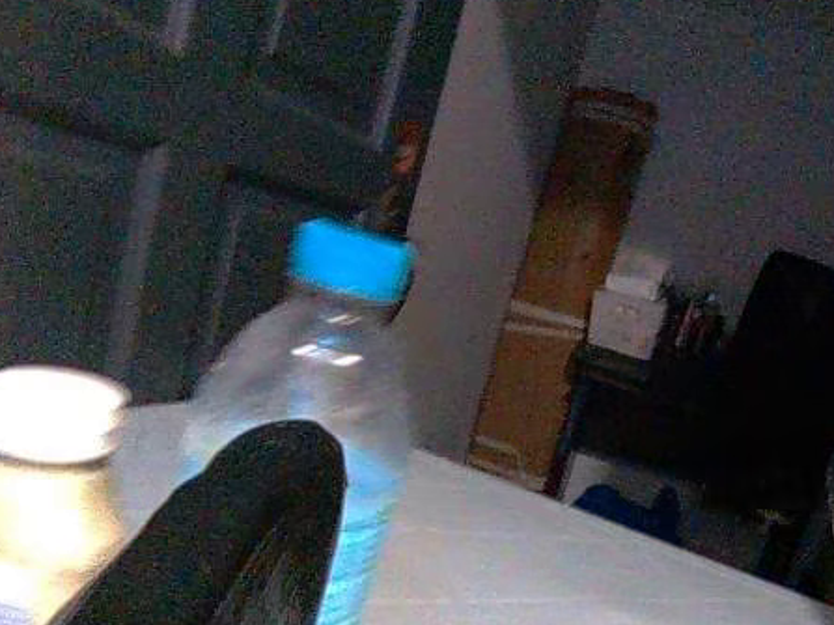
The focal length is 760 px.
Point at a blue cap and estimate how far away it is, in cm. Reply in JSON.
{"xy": [346, 260], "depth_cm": 22.0}
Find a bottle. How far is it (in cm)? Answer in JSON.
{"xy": [30, 527], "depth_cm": 22.9}
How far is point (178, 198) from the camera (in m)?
0.649
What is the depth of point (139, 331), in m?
0.658
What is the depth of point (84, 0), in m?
0.519
